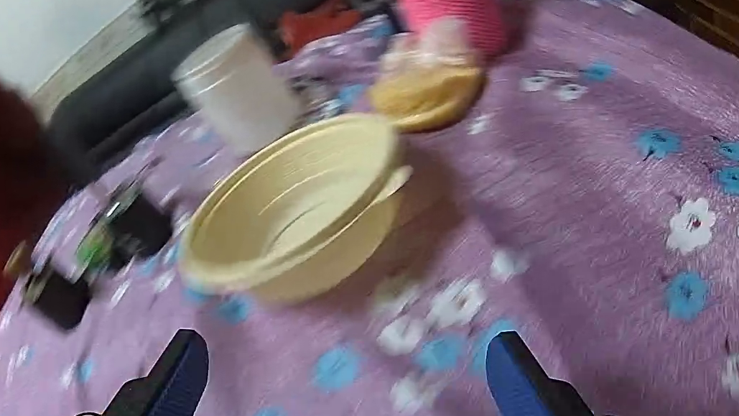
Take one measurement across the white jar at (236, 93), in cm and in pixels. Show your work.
Real size ≈ 8.7 cm
Endpoints: (202, 116), (279, 66)
Apparent size = √((279 - 202)² + (116 - 66)²) = 92 px
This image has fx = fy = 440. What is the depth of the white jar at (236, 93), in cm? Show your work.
Depth = focal length × real size / apparent size = 440 × 8.7 / 92 = 41.6 cm
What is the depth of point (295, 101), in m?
0.423
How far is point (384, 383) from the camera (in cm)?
19.2
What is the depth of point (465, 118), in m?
0.292
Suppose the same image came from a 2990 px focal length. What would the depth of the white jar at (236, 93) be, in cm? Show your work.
Depth = focal length × real size / apparent size = 2990 × 8.7 / 92 = 282.7 cm
